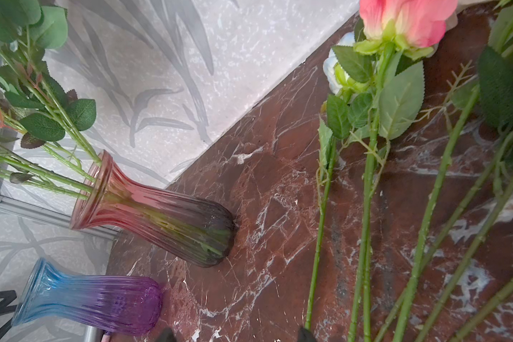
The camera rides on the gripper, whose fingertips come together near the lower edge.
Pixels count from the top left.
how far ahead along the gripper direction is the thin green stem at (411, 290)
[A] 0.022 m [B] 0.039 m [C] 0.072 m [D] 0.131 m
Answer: C
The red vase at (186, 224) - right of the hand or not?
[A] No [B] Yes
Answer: A
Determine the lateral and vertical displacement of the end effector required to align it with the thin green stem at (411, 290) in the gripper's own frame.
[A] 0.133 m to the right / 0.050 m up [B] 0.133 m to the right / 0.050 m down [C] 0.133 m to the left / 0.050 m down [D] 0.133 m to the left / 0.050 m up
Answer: B
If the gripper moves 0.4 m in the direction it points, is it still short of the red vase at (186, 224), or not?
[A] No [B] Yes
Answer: A
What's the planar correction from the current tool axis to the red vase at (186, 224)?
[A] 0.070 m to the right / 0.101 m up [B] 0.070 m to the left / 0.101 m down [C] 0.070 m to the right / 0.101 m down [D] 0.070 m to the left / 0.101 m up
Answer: B
